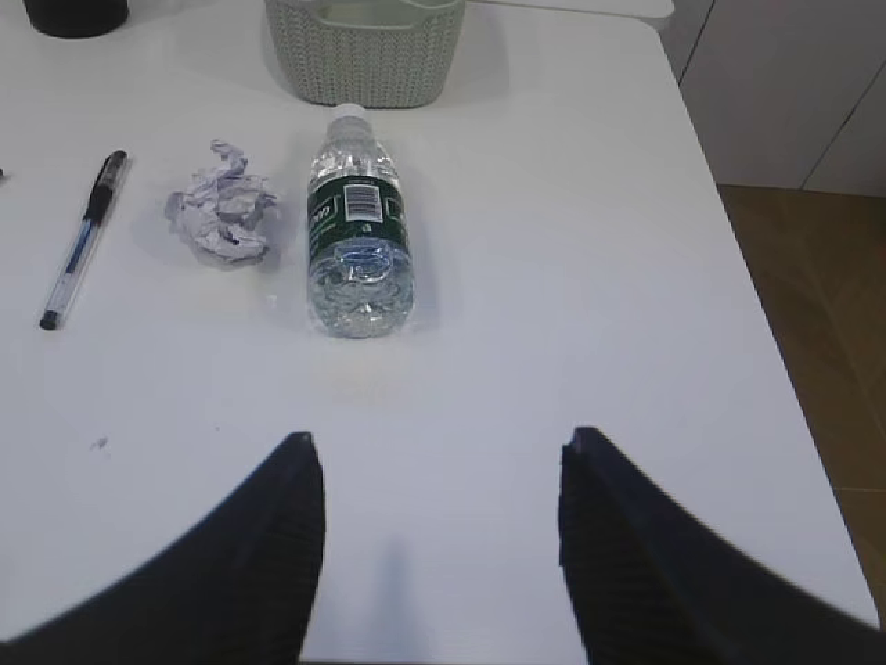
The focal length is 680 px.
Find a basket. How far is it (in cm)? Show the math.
Pixel: (374, 54)
Edges: (277, 54), (453, 54)
Size in the image = 453 − 277 = 176 px
Physical size ≈ 13.5 cm
Depth = focal length × physical size ÷ size in the image = 680 × 13.5 ÷ 176 = 52.2 cm
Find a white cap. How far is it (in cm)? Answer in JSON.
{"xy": [346, 110], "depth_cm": 47.8}
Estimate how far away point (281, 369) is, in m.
0.391
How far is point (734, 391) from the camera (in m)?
0.415
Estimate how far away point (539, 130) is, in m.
0.559
